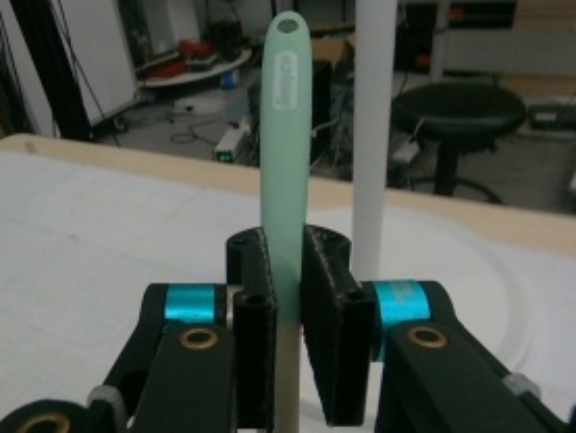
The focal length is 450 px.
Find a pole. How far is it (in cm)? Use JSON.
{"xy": [373, 125], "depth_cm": 25.6}
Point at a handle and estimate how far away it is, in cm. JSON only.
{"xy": [285, 125], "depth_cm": 11.0}
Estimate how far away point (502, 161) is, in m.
1.70
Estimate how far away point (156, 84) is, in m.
2.78
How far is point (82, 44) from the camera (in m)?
2.30
